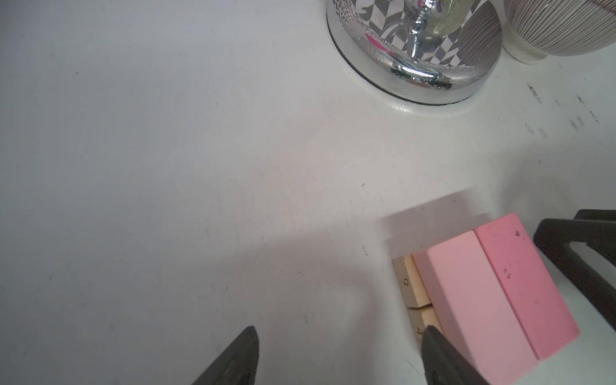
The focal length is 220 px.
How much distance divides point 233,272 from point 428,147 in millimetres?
151

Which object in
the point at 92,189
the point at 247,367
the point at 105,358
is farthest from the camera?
the point at 92,189

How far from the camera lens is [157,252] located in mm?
122

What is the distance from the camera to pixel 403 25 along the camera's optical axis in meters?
0.175

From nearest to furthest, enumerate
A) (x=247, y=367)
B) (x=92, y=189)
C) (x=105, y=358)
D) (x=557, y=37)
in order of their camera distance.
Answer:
(x=247, y=367) < (x=105, y=358) < (x=92, y=189) < (x=557, y=37)

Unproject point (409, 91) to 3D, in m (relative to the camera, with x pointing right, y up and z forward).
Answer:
(0.079, 0.072, 0.168)

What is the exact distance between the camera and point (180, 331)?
0.355 ft

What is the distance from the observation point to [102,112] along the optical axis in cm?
15.2

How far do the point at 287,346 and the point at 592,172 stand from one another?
26.7 centimetres

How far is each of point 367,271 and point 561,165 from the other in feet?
0.610

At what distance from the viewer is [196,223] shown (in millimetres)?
128

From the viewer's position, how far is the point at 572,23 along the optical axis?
146 millimetres

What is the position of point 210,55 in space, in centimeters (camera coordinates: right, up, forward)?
(-6.6, 8.9, 17.5)

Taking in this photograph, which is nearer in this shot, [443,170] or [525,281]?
[525,281]

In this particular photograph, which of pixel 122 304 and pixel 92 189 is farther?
pixel 92 189

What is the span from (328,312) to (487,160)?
15.6cm

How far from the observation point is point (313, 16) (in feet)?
0.657

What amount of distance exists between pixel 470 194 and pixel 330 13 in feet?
0.562

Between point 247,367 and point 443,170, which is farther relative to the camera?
point 443,170

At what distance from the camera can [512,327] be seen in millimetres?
88

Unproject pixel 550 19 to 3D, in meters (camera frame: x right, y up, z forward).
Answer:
(0.179, 0.121, 0.153)

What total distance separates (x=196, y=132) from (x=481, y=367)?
18.8 centimetres

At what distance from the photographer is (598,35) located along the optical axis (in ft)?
0.471
